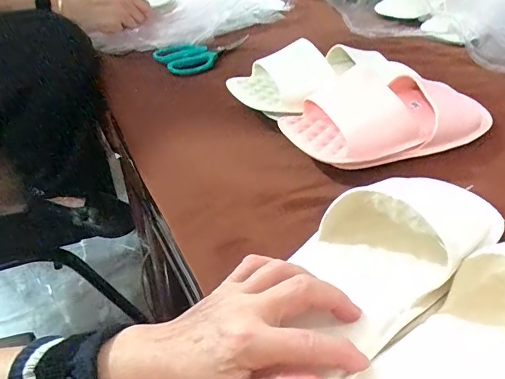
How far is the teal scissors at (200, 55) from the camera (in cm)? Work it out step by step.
Edges: (152, 53), (246, 39)
True size parallel to the image plane ≈ 14.1 cm
Apparent size = √((246 - 152)² + (53 - 39)²) = 95 px
Focal length ≈ 410 px
Distance = focal length × true size / apparent size = 410 × 14.1 / 95 = 60.9 cm
